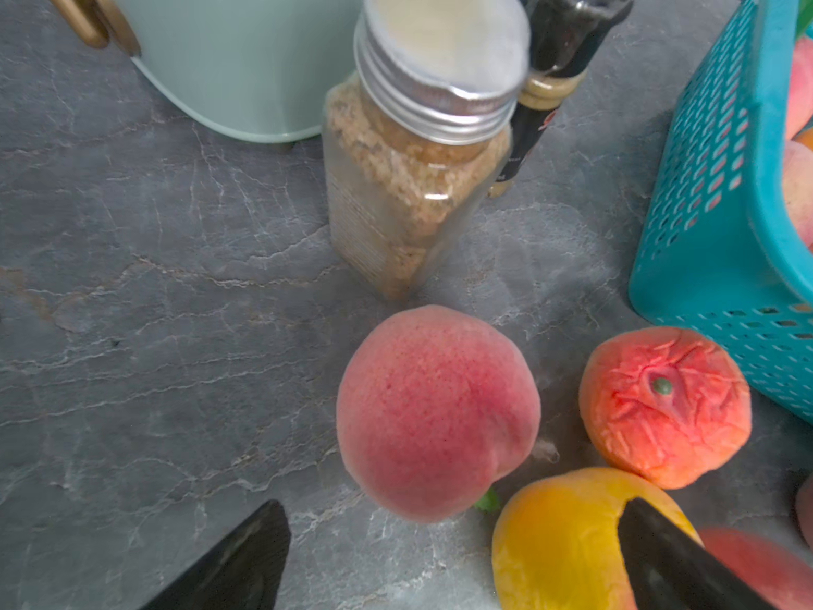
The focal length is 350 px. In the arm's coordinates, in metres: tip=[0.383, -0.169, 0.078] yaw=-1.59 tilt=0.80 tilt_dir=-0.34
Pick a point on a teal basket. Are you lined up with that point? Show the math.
Teal basket: pixel (728, 277)
Where the gripper would land if lowered vertically: (441, 505)
Error right in the picture ≈ 0.122 m
Error up in the picture ≈ 0.078 m
Picture right, in the arm's axes = (cos(yaw), sin(yaw)) = (cos(-1.59), sin(-1.59)) = (-0.019, -1.000)
Picture up, in the arm's axes = (-sin(yaw), cos(yaw)) = (1.000, -0.019)
Move = error right × picture right + error up × picture up = 0.122 × (-0.019, -1.000) + 0.078 × (1.000, -0.019) = (0.076, -0.123) m
Target = tip + move = (0.383, -0.169) + (0.076, -0.123) = (0.459, -0.292) m
Distance to move = √(0.076² + (-0.123)²) = 0.145 m
Lined up (within 0.02 m)? 0.145 ≥ 0.02, so no
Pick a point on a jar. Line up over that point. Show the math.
Jar: pixel (419, 116)
Where the gripper would land if lowered vertically: (441, 505)
Error right in the picture ≈ -0.020 m
Error up in the picture ≈ 0.087 m
Picture right, in the arm's axes = (cos(yaw), sin(yaw)) = (cos(-1.59), sin(-1.59)) = (-0.019, -1.000)
Picture up, in the arm's axes = (-sin(yaw), cos(yaw)) = (1.000, -0.019)
Move = error right × picture right + error up × picture up = -0.020 × (-0.019, -1.000) + 0.087 × (1.000, -0.019) = (0.087, 0.018) m
Target = tip + move = (0.383, -0.169) + (0.087, 0.018) = (0.470, -0.151) m
Distance to move = √(0.087² + 0.018²) = 0.089 m
Already lined up (within 0.02 m)? 0.089 ≥ 0.02, so no
